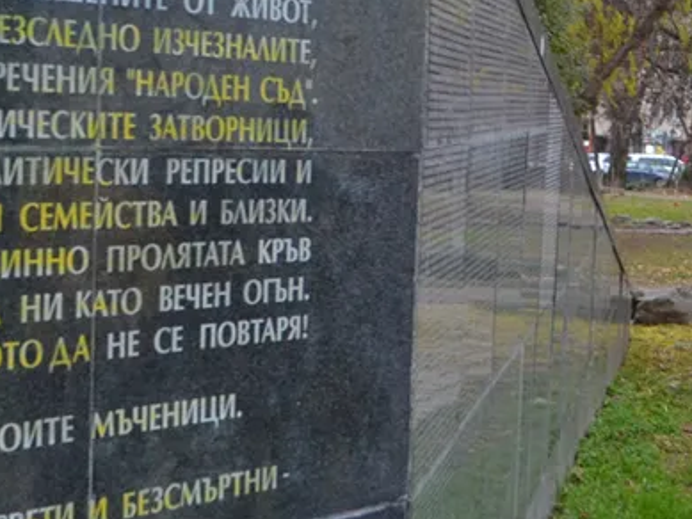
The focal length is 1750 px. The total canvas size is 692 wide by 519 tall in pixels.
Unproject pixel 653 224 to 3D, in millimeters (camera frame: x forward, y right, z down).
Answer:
(42322, 7535, -857)

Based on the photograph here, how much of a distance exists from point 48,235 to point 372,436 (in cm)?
108

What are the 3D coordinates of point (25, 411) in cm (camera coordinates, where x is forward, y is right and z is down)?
(346, -61, 29)

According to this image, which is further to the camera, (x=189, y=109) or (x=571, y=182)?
(x=571, y=182)

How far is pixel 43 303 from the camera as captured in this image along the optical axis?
3455 mm

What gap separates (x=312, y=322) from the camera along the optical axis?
401 centimetres

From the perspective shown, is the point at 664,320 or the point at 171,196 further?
the point at 664,320

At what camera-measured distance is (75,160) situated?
11.4ft

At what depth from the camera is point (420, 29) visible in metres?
4.18

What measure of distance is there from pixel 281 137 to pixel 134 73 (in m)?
0.44

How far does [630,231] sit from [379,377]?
119ft

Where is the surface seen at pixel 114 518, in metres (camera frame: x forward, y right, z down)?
(3.65, -0.47, 0.53)

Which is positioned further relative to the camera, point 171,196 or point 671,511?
point 671,511

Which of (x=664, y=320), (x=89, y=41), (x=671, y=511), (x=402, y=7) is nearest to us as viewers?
(x=89, y=41)

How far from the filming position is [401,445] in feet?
14.0

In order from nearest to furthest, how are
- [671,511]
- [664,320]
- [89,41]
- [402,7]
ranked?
1. [89,41]
2. [402,7]
3. [671,511]
4. [664,320]

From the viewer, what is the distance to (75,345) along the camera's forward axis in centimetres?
352

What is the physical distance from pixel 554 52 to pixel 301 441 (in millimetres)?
9924

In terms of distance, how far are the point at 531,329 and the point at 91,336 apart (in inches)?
144

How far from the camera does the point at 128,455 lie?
12.0 ft

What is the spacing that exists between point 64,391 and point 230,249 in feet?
1.64

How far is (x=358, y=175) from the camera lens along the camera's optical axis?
13.4 ft

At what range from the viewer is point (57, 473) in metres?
3.53
